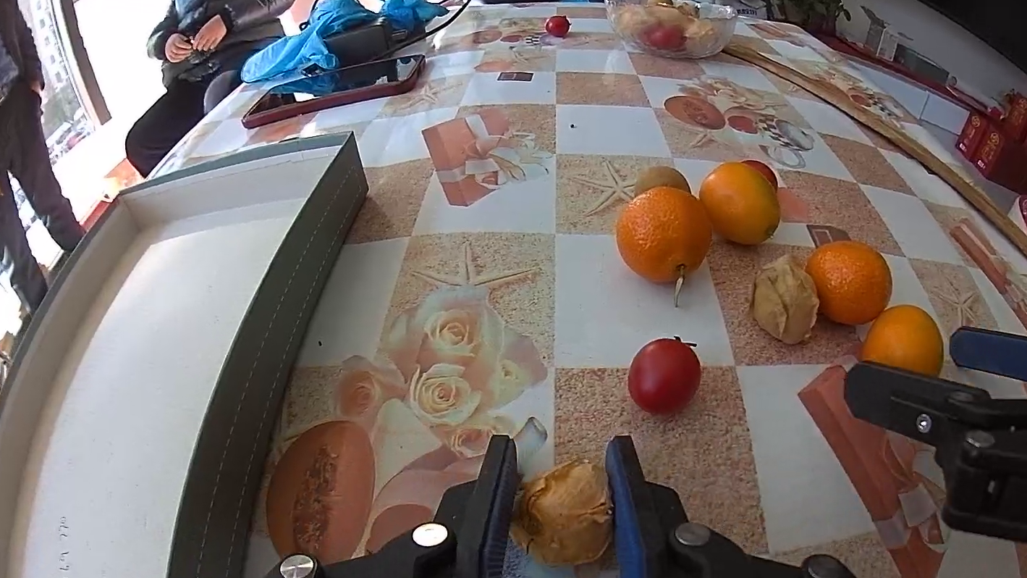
(1) Can you estimate how wide the red fruit near (664,376) actually is?
Solution: The real width of the red fruit near (664,376) is roughly 22 mm.
(2) Let me know the depth of the long wooden board.
Solution: Seen from the camera, the long wooden board lies at a depth of 347 mm.
(3) What is the Euclidean distance between the long wooden board near (736,49) and the red fruit near (664,376)?
Solution: Straight-line distance, the long wooden board near (736,49) to the red fruit near (664,376): 398 mm.
